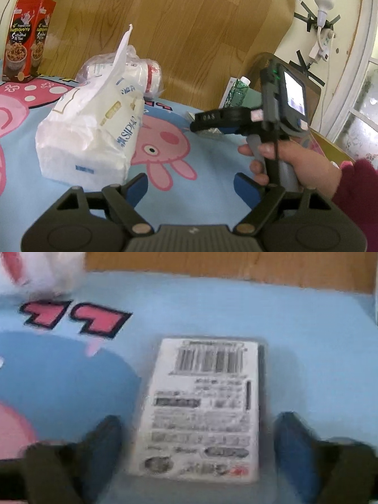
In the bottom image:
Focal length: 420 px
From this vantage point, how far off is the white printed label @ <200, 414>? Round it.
Estimated at 16cm.
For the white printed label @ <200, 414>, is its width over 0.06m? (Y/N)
N
